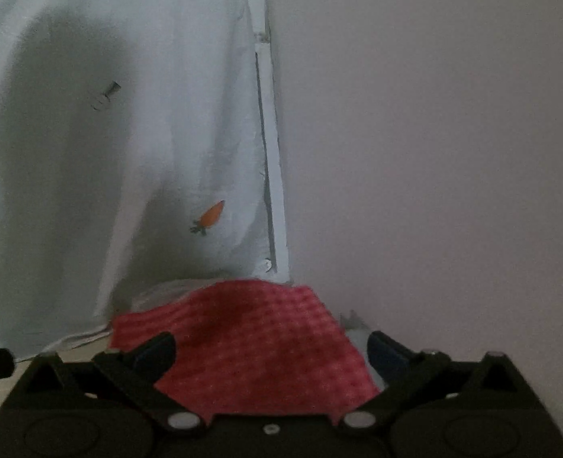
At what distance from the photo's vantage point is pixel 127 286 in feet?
1.513

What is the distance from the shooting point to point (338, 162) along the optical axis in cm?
41.5

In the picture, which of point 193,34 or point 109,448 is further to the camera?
point 193,34

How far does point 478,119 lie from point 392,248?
19.3 centimetres

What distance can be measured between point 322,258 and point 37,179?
0.493 metres

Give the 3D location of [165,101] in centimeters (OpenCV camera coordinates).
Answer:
(-18.2, -20.6, 42.0)

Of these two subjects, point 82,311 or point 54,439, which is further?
point 82,311

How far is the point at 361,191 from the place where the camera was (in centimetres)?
38.8

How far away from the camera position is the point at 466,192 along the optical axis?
246mm

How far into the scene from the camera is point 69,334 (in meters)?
0.421

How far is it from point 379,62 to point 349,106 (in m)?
0.079

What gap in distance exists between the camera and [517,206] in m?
0.196

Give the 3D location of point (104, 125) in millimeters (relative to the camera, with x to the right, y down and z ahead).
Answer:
(-271, -167, 382)

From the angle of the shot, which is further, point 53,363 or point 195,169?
point 195,169

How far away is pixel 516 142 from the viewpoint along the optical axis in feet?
0.599

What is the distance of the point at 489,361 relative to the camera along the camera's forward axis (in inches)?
2.64

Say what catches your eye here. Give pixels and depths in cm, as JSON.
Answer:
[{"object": "plain white wall", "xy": [429, 162], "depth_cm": 27.9}]

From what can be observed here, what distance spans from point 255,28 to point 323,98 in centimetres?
21.8
